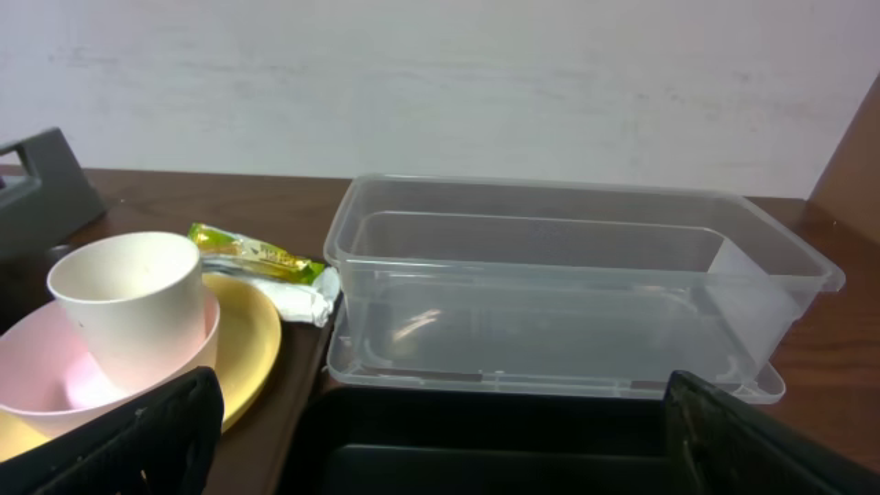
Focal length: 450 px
1. Relative to my gripper, is the white cup on the left or the right?
Left
2. In gripper-forward terms, how far away is the yellow plate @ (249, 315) from the tips? Round it.
~0.21 m
3. How much do the fingers need to go left or right to get in line with the yellow plate? Round it.
Left: 0.14 m
